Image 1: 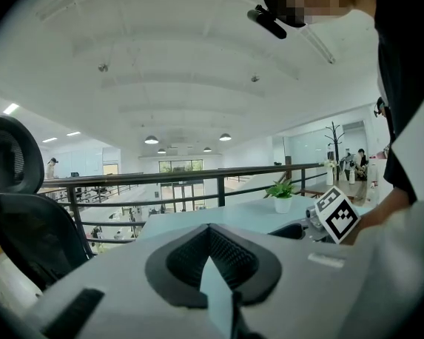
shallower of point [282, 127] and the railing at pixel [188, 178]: the railing at pixel [188, 178]
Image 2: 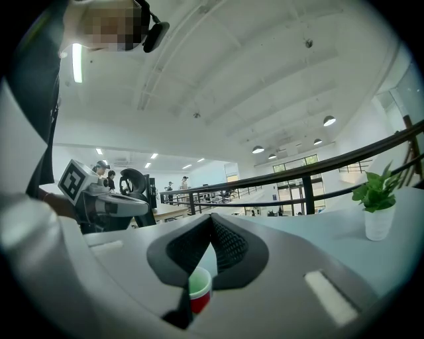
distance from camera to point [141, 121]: 2.48 m
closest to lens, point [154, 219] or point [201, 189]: point [154, 219]
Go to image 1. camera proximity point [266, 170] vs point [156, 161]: point [266, 170]
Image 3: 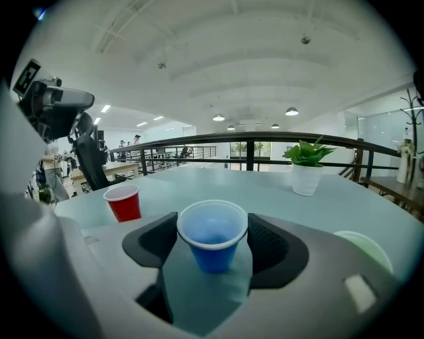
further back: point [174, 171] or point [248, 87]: point [248, 87]
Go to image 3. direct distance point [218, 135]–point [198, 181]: 0.48 m
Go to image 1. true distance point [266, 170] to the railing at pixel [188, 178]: 0.82 m
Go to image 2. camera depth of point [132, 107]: 2.24 m
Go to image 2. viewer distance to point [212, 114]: 3.70 m
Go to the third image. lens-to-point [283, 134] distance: 0.65 m
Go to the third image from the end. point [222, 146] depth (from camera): 6.79 m
